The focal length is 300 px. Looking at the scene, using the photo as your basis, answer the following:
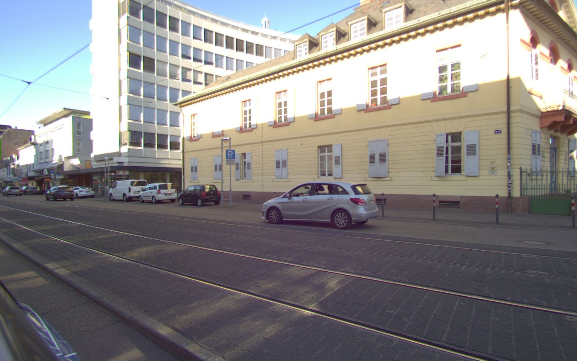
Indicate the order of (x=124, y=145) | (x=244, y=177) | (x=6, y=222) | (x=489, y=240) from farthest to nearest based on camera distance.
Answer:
(x=124, y=145)
(x=244, y=177)
(x=6, y=222)
(x=489, y=240)

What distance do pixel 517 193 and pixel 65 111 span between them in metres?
64.3

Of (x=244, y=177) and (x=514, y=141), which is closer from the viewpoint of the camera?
(x=514, y=141)

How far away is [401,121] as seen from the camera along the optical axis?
1564 cm

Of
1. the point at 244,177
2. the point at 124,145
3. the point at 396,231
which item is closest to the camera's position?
the point at 396,231

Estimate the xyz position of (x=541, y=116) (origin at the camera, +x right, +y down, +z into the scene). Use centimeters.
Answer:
(1196, -283, 1391)

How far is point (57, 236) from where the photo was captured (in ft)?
28.4

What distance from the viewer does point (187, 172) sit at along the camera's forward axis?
28.3 metres

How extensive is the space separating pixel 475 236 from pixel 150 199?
22.9m

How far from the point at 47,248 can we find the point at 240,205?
14.5m

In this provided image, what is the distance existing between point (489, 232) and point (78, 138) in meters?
58.9

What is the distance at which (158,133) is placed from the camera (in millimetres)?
40089

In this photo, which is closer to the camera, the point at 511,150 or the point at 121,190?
the point at 511,150

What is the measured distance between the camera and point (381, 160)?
16.3 meters

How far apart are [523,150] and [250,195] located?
16.5 metres

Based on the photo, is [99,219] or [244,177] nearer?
[99,219]

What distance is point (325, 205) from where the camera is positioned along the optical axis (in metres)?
9.79

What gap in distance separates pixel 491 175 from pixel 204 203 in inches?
640

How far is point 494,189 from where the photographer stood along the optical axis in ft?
43.3

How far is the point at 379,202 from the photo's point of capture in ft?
29.2

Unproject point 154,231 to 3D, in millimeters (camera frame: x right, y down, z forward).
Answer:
(-3862, 1513, 8962)

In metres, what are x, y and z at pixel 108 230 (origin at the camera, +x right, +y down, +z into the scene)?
(-5.67, 1.60, 9.70)

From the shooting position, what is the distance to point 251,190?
22.8 meters
